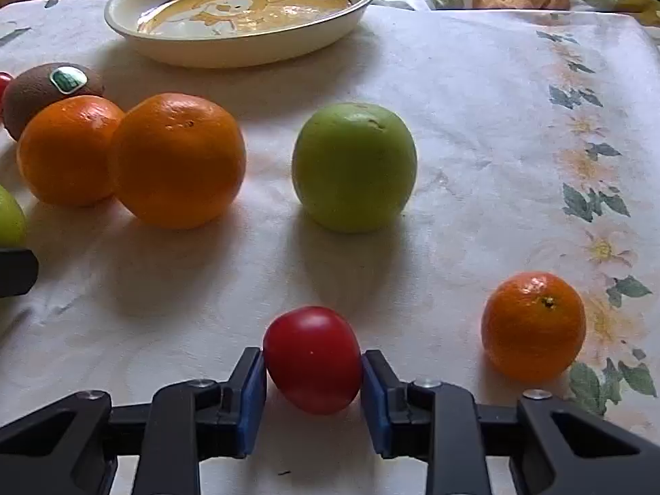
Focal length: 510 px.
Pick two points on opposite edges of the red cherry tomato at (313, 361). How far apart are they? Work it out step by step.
True size ≈ 3.1 cm
Opposite edges: (297, 309), (331, 414)
Apparent size = √((331 − 297)² + (414 − 309)²) = 110 px
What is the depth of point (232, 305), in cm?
18.6
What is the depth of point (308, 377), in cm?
12.7
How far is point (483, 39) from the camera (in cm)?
32.5
